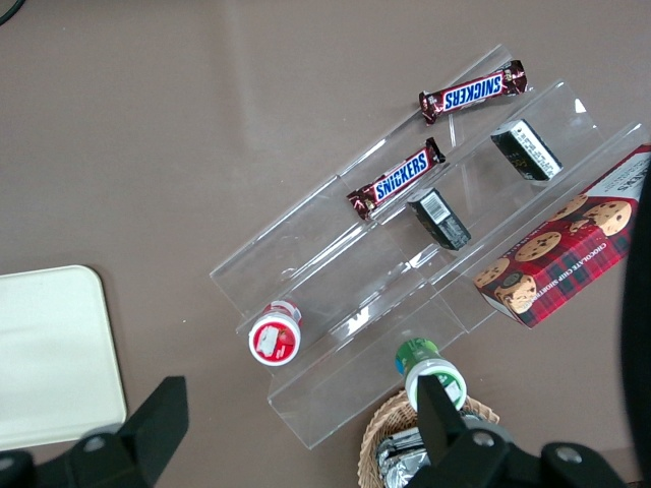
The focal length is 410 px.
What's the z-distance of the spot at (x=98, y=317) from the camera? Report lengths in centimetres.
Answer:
Somewhere near 58.6 cm.
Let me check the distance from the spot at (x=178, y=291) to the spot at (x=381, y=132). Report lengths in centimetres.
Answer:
Looks like 37.3 cm.
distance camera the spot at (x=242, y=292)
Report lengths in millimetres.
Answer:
Close to 587 mm.
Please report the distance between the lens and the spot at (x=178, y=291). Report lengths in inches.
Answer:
Maybe 23.2 in.
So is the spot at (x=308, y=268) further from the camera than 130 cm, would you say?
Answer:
No
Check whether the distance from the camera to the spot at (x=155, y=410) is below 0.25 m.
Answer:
Yes
